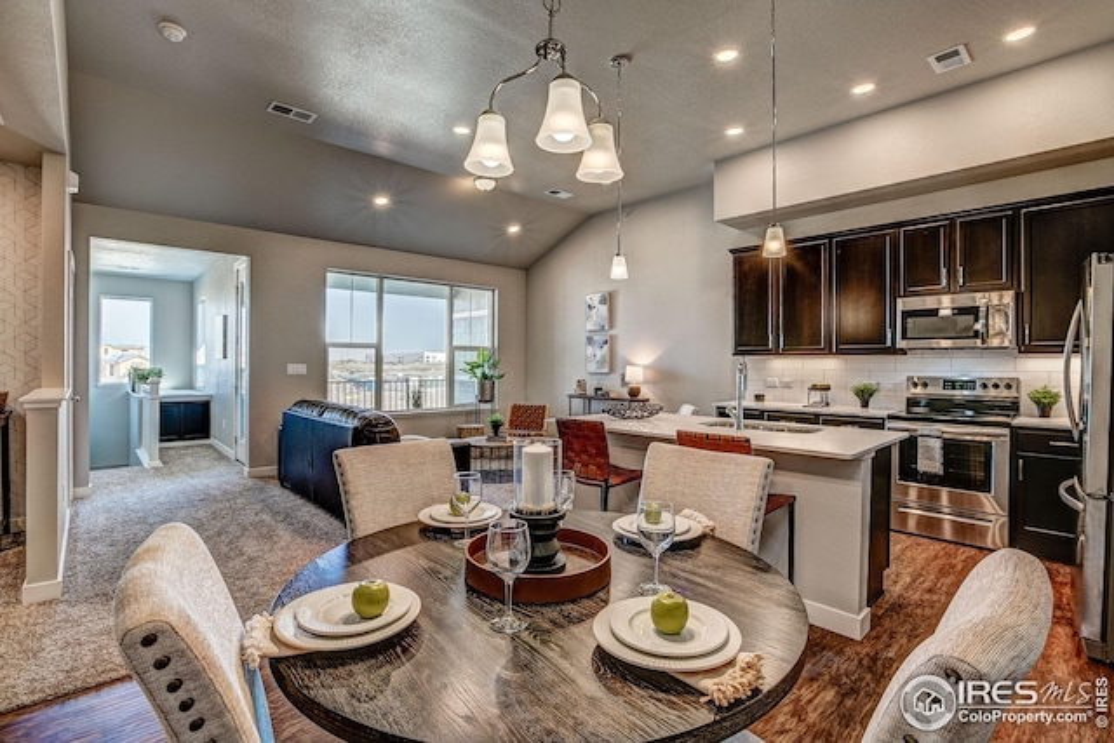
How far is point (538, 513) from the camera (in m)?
1.351
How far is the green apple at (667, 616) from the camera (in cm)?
101.8
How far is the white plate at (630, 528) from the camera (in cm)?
165.7
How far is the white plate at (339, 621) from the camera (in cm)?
103.2
